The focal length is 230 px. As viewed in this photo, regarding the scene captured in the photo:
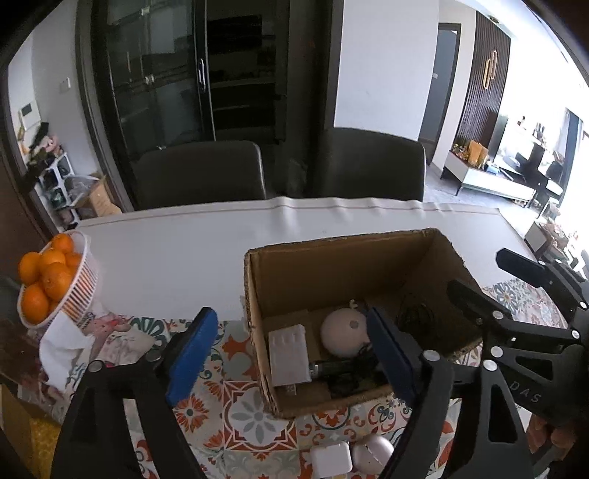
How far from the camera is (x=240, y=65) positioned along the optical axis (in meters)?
2.179

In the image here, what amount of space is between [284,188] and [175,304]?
4.849 feet

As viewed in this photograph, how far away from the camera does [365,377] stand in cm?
24.0

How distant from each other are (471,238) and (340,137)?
474 mm

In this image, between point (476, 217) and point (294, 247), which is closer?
point (294, 247)

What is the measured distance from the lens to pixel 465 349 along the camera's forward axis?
141mm

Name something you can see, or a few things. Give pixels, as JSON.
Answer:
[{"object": "box", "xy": [253, 294]}]

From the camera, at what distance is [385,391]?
0.128 meters

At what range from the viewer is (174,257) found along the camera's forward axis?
0.396 m

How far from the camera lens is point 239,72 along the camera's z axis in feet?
7.416

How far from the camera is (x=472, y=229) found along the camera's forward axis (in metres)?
0.484

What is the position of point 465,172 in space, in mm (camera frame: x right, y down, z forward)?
(1848, -826, 1779)

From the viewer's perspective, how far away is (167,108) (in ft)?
3.335

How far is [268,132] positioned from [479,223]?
2.793m

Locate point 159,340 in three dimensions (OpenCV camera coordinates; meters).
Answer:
(-0.203, 0.137, 0.284)

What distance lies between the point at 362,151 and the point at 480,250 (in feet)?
1.484

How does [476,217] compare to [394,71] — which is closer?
[476,217]

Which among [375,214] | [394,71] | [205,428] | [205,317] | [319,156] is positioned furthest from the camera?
[394,71]
